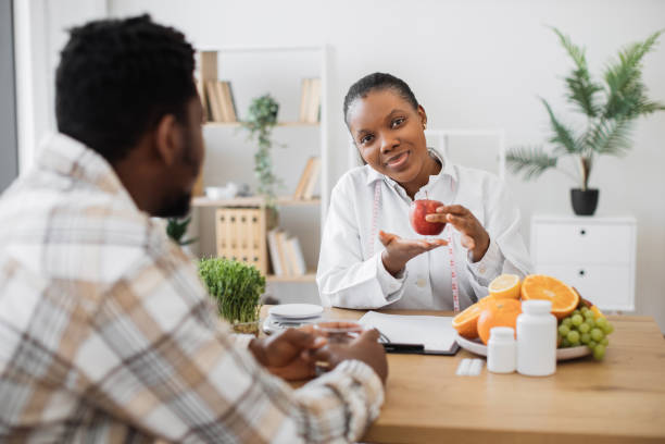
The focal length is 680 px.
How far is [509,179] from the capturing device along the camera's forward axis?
4344 millimetres

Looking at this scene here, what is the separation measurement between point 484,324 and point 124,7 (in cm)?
399

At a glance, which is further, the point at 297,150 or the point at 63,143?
the point at 297,150

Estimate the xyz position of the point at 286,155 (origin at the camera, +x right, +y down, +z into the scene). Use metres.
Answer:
(-0.31, -0.45, 4.54)

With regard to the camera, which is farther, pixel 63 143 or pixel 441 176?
pixel 441 176

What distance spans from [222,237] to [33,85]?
54.6 inches

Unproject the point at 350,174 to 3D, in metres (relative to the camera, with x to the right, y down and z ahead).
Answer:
(0.06, -0.15, 2.21)

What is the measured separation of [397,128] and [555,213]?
2.58 meters

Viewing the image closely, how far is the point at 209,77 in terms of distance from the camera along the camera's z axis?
13.9 feet

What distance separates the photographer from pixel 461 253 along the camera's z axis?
205 cm

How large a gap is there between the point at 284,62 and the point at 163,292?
150 inches

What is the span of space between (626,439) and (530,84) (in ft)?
11.6

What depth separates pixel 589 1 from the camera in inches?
165

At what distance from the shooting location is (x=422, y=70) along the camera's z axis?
4344mm

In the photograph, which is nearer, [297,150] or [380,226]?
[380,226]

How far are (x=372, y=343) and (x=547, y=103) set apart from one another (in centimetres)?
332

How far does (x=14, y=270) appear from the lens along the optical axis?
0.80 meters

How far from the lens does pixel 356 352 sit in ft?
4.00

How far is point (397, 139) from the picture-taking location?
200 cm

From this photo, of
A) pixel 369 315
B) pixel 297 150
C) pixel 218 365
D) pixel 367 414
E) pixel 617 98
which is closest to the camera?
pixel 218 365

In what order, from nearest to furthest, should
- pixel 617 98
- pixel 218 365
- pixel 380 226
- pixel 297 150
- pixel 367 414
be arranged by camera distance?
pixel 218 365, pixel 367 414, pixel 380 226, pixel 617 98, pixel 297 150

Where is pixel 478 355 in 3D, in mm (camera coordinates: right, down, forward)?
(311, 284, 1440)

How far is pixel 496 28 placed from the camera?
4.27 metres
